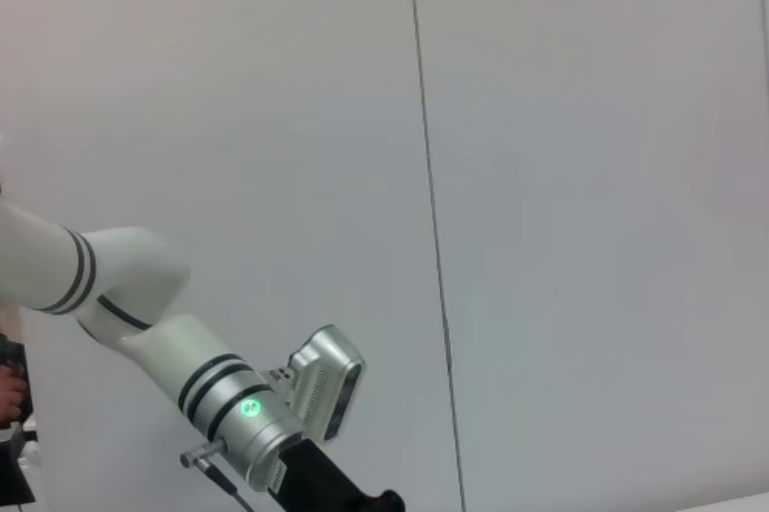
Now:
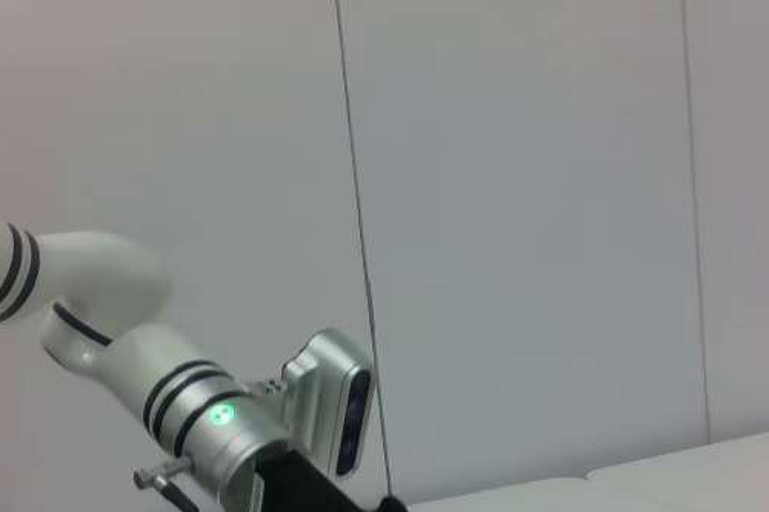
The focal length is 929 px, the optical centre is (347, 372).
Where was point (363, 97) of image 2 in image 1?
[441, 138]
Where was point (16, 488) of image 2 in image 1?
out of view
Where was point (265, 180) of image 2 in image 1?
[344, 220]
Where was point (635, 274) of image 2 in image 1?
[717, 311]
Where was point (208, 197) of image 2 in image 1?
[289, 237]
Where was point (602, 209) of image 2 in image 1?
[682, 246]
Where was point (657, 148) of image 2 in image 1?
[739, 184]
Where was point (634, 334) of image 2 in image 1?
[716, 372]
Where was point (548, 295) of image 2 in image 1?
[626, 333]
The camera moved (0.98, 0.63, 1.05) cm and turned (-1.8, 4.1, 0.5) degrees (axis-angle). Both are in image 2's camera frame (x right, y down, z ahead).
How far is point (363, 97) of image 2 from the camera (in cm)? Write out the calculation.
Same point in image 1: (441, 138)
Lens distortion: small
With the camera's turn undone = (441, 138) rotated by (1.8, -4.1, -0.5) degrees = (373, 107)
Parallax in x = 373 - 363 = 10 px
Pixels from centre = 373 - 347 = 26 px
Depth = (focal length * move right - pixels from centre * move ahead) / parallax = (929 * 0.98 - 26 * 1.05) / 10 = (910.42 - 27.3) / 10 = 883.12 / 10 = 88.3 cm
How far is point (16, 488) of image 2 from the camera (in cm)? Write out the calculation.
Same point in image 1: out of view, so can't triangulate
Depth ~ 82.4 cm
